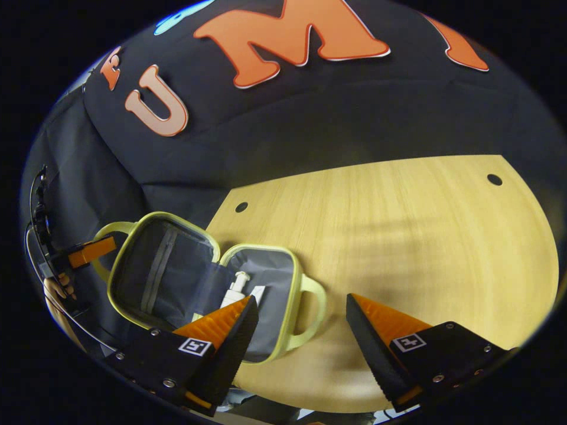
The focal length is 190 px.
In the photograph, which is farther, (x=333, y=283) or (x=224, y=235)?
(x=224, y=235)

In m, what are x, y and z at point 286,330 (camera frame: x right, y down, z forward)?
(0.002, 0.230, 0.267)

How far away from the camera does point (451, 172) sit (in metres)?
0.38

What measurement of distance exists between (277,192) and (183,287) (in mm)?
469

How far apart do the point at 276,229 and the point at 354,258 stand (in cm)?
25.6

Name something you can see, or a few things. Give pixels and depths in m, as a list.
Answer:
- pump bottle (235,289): 0.415 m

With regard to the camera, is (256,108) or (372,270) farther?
(256,108)

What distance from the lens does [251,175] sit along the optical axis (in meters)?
0.68

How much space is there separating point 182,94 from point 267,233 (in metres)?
0.55

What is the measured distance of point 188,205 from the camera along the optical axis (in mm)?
862

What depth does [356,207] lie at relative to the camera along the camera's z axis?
47.4cm

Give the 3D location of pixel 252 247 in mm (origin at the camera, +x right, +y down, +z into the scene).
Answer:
(-75, 95, 441)

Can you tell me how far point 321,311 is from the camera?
0.32 metres

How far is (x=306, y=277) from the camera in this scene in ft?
1.19

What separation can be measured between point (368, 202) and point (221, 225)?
1.744 feet

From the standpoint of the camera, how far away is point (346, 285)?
0.34 meters

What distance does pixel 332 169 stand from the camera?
0.63 metres

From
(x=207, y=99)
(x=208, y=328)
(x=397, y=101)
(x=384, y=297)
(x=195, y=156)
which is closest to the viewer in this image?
(x=208, y=328)
